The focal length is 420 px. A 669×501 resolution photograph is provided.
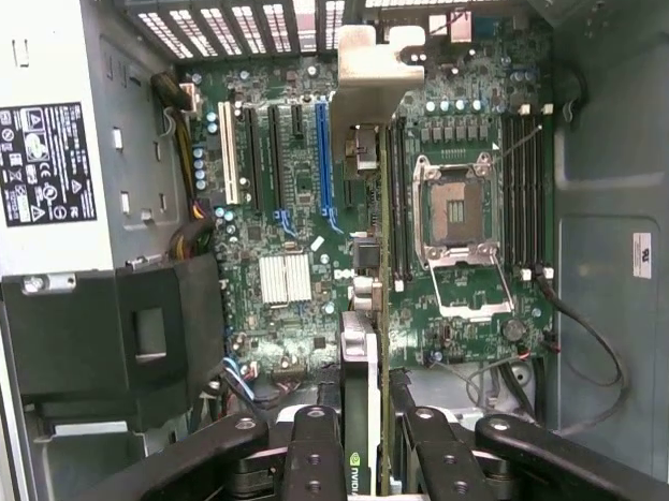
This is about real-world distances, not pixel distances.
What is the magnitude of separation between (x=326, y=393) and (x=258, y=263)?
0.861ft

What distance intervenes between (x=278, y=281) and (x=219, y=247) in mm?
60

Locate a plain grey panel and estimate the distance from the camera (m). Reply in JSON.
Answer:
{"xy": [617, 153], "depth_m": 0.299}

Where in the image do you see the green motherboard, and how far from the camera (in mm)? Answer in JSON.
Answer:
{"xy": [286, 207], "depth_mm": 376}

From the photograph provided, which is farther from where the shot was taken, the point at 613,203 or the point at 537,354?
the point at 537,354

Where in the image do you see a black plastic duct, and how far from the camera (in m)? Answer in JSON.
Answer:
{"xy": [114, 326], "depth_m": 0.238}

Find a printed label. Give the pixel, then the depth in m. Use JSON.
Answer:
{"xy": [48, 165], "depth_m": 0.230}

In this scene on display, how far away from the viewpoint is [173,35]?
11.99 inches

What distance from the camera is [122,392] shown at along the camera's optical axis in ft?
0.80

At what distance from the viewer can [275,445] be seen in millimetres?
99

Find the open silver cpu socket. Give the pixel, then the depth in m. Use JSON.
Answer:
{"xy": [456, 207], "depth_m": 0.378}

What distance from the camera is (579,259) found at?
35.1cm

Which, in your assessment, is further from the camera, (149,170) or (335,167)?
(335,167)

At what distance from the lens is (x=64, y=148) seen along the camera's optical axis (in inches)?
9.02

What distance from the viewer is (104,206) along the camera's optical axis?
233mm

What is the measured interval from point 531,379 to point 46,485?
40.7 cm

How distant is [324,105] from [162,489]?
1.096 feet

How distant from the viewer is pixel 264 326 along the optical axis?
387 mm

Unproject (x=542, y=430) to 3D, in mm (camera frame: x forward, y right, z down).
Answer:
(96, 48, 42)

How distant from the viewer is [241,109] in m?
0.36

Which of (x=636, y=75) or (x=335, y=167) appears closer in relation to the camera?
(x=636, y=75)

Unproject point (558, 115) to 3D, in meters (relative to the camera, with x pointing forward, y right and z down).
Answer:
(0.368, 0.197, -0.119)

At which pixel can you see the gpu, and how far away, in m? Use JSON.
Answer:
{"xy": [360, 363], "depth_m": 0.131}
